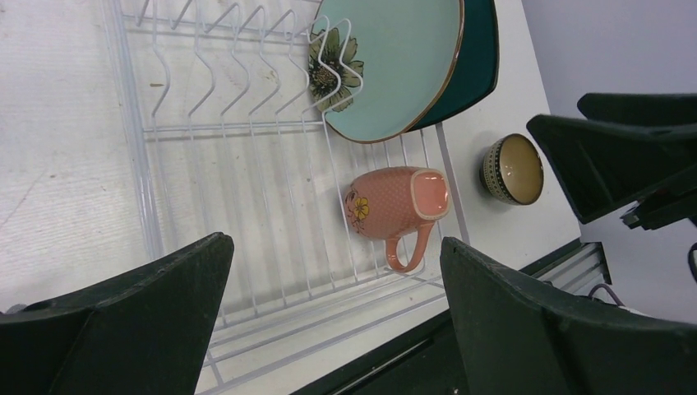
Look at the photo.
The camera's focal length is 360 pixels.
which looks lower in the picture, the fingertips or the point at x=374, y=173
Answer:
the fingertips
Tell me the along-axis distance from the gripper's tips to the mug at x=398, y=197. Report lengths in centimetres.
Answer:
about 13.8 cm
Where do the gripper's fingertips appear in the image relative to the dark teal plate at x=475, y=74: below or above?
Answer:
below
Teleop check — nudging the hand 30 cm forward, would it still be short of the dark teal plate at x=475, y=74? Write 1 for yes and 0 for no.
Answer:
0
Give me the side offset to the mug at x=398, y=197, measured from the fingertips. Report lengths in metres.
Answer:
right by 0.053 m
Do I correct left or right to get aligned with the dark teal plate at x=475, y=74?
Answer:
right
